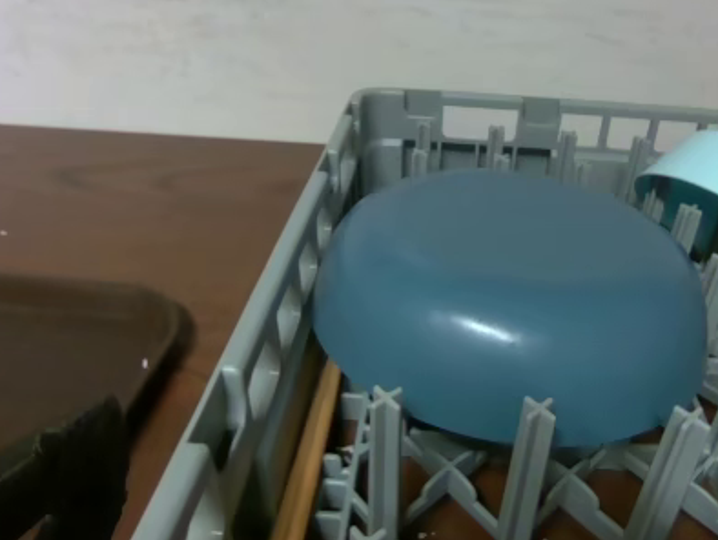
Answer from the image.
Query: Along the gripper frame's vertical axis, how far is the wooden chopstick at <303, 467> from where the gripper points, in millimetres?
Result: 128 millimetres down
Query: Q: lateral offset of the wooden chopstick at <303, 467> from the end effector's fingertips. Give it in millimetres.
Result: 57 millimetres left
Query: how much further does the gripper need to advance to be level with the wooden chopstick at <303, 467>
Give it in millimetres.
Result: ~115 millimetres
